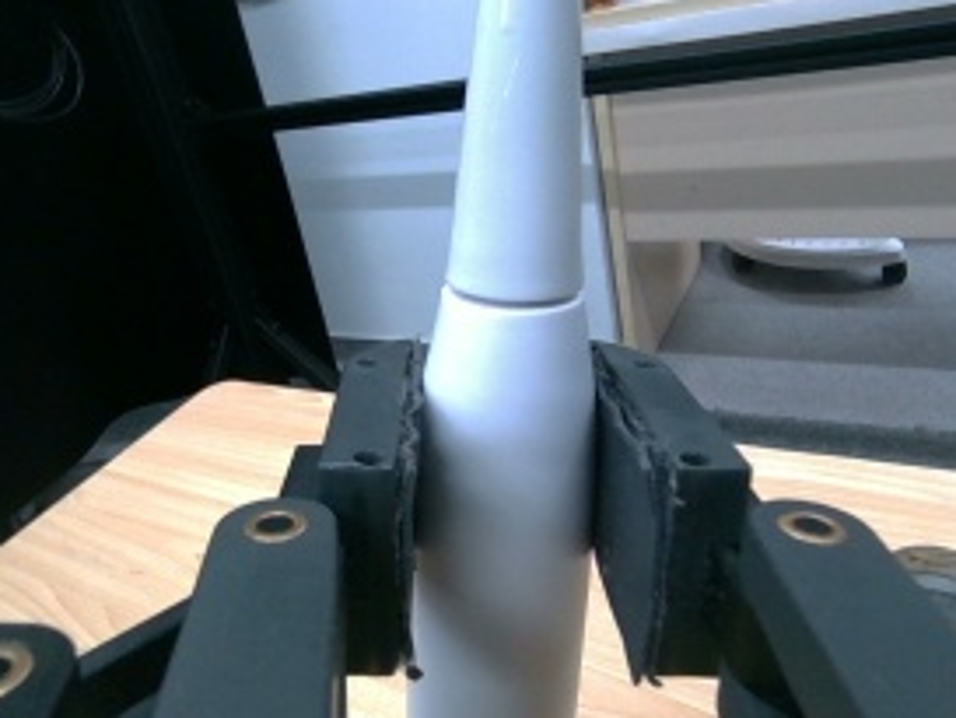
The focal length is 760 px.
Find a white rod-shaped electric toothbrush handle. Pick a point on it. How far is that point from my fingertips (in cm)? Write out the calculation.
Where the fingertips would meet: at (496, 401), depth ~ 11.2 cm
White rod-shaped electric toothbrush handle: at (506, 380), depth ~ 8.7 cm
Ahead = object depth - fingertip depth = 8.7 - 11.2 = -2.5 cm
Right of the fingertips ~ -0.1 cm
Down from the fingertips ~ -0.4 cm
Distance = sqrt(ahead**2 + right**2 + down**2) = sqrt((-2.5)**2 + (-0.1)**2 + (-0.4)**2) = 2.5 cm
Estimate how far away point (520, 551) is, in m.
0.092
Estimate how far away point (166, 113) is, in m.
1.305
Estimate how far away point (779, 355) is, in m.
1.548
